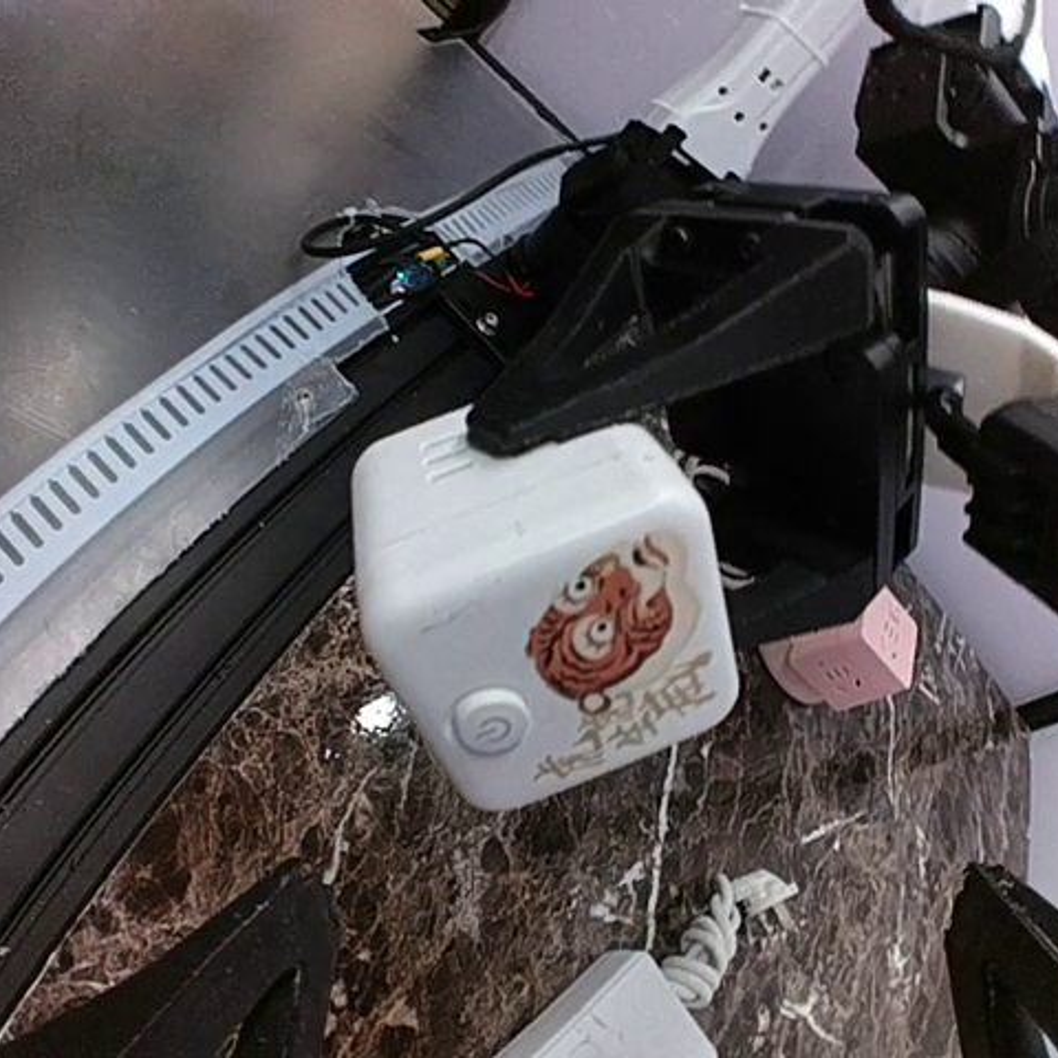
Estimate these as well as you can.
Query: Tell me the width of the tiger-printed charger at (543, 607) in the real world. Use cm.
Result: It measures about 5.4 centimetres.
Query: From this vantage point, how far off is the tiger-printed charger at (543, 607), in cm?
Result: About 11.1 centimetres.
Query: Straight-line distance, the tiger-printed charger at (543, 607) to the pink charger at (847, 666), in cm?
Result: I'd say 38.8 centimetres.
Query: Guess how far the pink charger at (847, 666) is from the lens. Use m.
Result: Somewhere near 0.463 metres.
